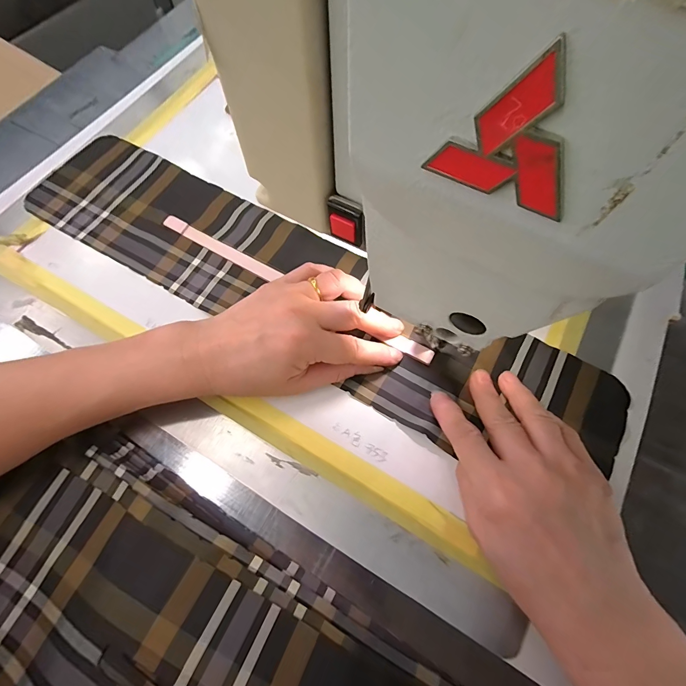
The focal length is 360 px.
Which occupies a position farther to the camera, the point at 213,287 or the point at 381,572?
the point at 213,287

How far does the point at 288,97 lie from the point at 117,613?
271mm

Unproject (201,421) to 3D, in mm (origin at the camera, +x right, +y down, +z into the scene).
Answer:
(-106, 59, 269)

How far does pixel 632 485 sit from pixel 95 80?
65.5cm

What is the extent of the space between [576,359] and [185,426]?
0.306 meters

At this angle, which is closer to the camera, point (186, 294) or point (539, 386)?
point (539, 386)

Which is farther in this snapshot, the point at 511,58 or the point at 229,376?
the point at 229,376

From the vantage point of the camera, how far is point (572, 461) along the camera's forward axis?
0.200 meters

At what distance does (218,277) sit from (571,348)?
30.0 centimetres

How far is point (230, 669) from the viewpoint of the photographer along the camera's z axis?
0.193 metres

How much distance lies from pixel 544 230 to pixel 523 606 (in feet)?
0.641

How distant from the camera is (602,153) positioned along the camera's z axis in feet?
0.259

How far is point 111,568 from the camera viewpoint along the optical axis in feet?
0.701

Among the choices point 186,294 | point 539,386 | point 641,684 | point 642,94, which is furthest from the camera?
point 186,294

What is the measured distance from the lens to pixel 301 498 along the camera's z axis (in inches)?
9.76

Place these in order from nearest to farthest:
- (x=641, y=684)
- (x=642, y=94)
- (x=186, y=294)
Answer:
(x=642, y=94)
(x=641, y=684)
(x=186, y=294)

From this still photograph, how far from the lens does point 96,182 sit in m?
0.359

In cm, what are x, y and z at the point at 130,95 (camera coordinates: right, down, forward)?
(-24.2, -28.1, 40.8)

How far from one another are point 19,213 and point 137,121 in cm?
15.6

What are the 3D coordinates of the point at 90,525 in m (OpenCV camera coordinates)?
(-0.163, 0.118, 0.231)

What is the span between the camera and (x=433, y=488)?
0.814 ft

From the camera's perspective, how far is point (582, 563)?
6.77 inches

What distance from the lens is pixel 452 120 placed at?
0.089 m
